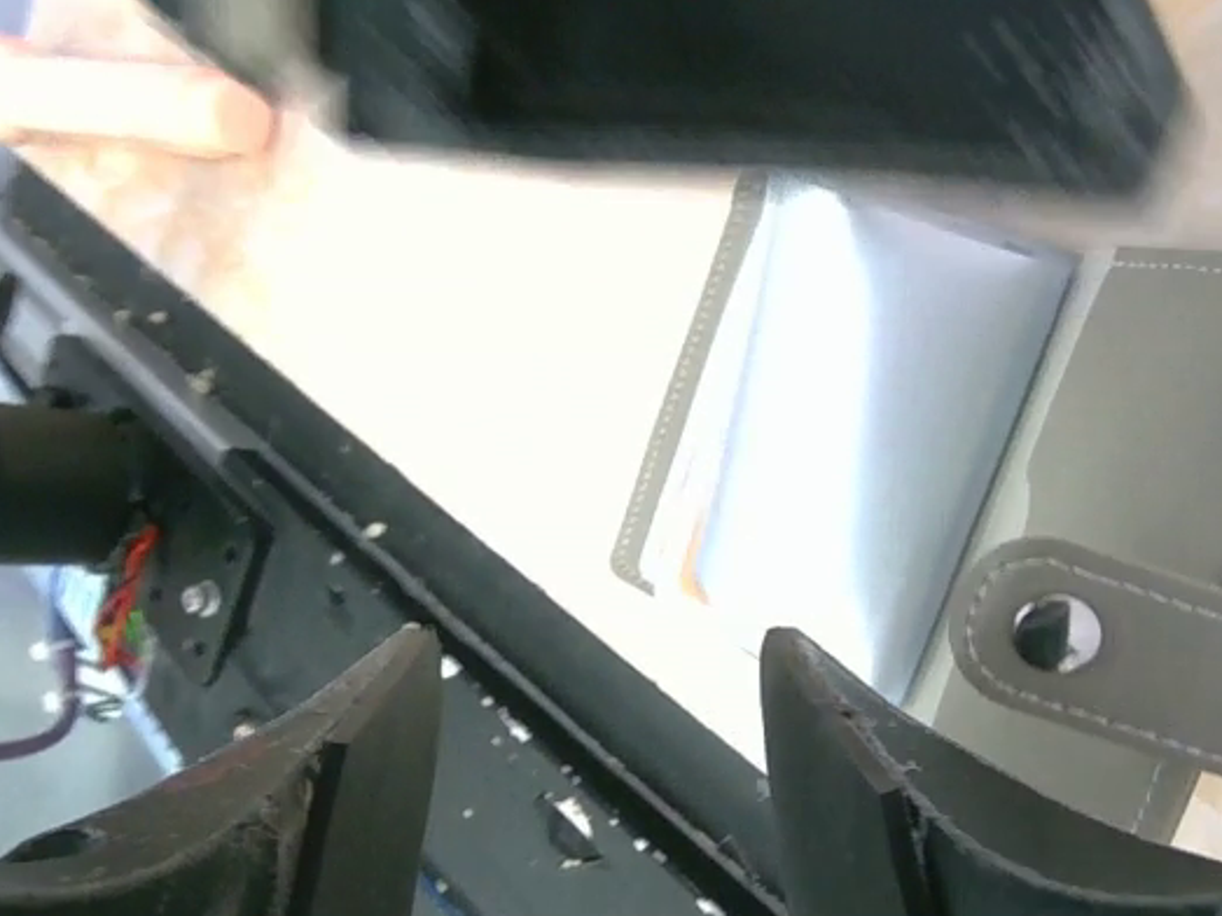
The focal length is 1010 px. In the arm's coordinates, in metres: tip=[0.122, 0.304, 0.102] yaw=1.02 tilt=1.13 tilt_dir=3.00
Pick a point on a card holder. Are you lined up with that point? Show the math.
Card holder: pixel (1174, 690)
Where the gripper would land if lowered straight down: (870, 641)
Error right in the picture ≈ 0.074 m
Error up in the picture ≈ -0.004 m
Picture right, in the arm's axes = (cos(yaw), sin(yaw)) = (cos(1.02), sin(1.02)) = (0.523, 0.852)
Picture up, in the arm's axes = (-sin(yaw), cos(yaw)) = (-0.852, 0.523)
Move = error right * picture right + error up * picture up = 0.074 * (0.523, 0.852) + (-0.004) * (-0.852, 0.523) = (0.042, 0.061) m
Target = tip + move = (0.122, 0.304) + (0.042, 0.061) = (0.164, 0.365) m
Length of the move = sqrt(0.042^2 + 0.061^2) = 0.074 m
Lined up (within 0.02 m)? 0.074 >= 0.02, so no
